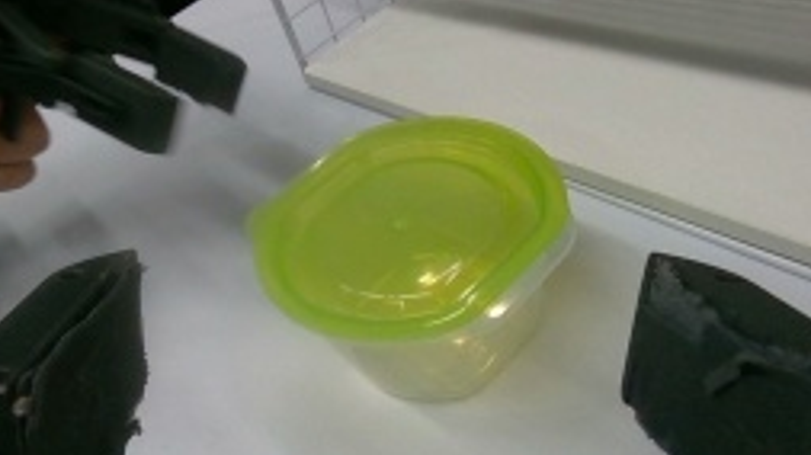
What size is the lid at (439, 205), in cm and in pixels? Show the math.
Actual span ~ 10.0 cm
Edge pixels: (297, 319), (522, 139)
Span in the image = sqrt((522 - 297)**2 + (319 - 139)**2) = 288 px
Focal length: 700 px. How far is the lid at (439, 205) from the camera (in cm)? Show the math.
Distance from the camera = focal length * actual span / span in the image = 700 * 10.0 / 288 = 24.3 cm
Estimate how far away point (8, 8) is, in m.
0.253
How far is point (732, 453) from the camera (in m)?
0.079
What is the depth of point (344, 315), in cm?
21.5
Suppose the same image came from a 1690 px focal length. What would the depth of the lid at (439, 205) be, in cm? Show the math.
Distance from the camera = focal length * actual span / span in the image = 1690 * 10.0 / 288 = 58.7 cm
